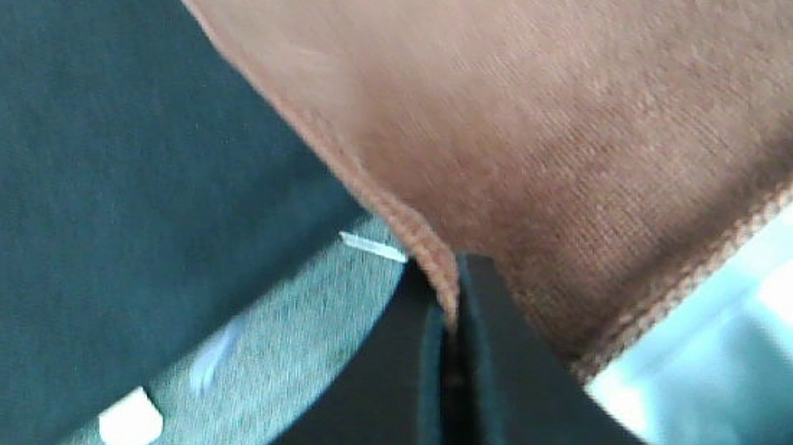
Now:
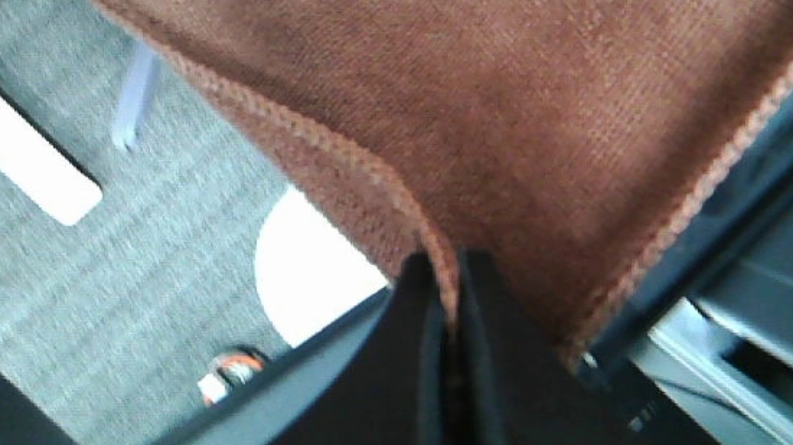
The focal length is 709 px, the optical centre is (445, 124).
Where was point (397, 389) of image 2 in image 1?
on the gripper
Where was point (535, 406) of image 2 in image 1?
on the gripper
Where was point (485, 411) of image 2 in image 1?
on the gripper
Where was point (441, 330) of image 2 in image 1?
on the gripper
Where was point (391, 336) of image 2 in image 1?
on the gripper
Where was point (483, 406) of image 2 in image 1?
on the gripper
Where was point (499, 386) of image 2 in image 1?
on the gripper
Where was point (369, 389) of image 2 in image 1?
on the gripper
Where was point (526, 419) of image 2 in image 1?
on the gripper
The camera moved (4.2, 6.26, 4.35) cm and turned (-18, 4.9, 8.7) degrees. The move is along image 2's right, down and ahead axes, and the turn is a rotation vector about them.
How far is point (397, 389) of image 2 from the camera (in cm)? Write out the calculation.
Match in image 1: it moves with the camera, so can't triangulate
Depth by eye ≈ 7.8 cm
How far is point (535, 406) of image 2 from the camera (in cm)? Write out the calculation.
Match in image 1: it moves with the camera, so can't triangulate
Depth by eye ≈ 7.5 cm
